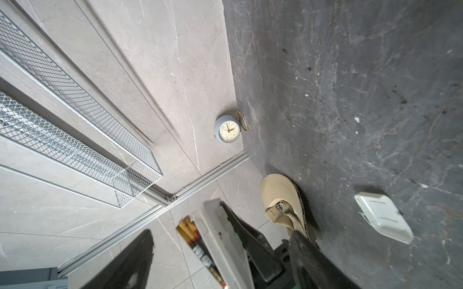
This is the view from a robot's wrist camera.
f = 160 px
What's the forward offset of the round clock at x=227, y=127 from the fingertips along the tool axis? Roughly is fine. 43 cm
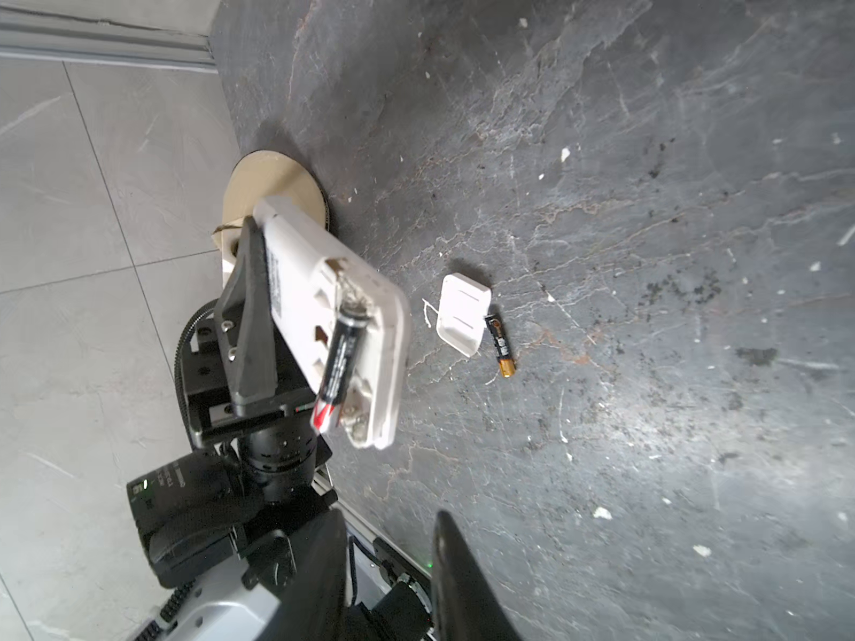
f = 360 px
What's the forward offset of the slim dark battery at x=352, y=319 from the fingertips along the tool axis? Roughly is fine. 3 cm
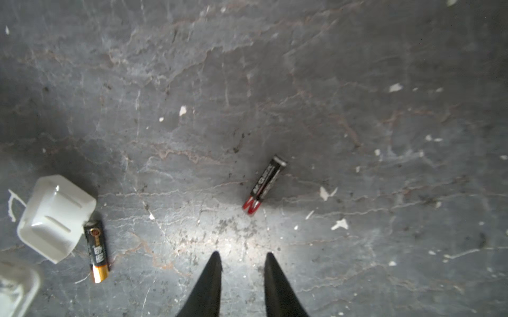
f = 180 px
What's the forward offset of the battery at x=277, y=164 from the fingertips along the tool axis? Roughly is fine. 4 cm
